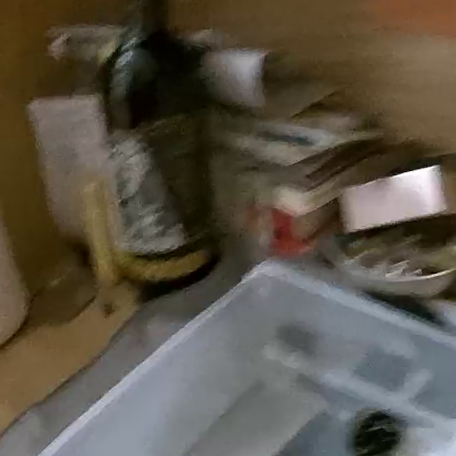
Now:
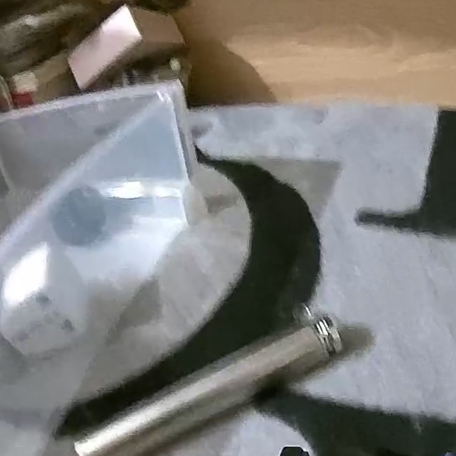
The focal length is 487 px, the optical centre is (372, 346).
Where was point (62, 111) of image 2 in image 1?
[386, 326]
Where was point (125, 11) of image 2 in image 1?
[427, 174]
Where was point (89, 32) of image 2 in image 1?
[378, 177]
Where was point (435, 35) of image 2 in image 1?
out of view
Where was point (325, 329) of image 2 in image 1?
out of view
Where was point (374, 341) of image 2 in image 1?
out of view
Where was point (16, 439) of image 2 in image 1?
out of view
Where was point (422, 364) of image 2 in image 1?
out of view
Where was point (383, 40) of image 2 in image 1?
out of view
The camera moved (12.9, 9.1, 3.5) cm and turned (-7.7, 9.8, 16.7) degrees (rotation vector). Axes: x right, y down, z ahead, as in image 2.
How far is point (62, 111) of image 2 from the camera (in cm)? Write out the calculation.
Match in image 1: (386, 326)
Lens distortion: too large to triangulate
Depth ≈ 20.3 cm
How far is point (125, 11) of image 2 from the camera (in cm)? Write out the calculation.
Match in image 1: (427, 174)
Lens distortion: too large to triangulate
Depth ≈ 26.0 cm
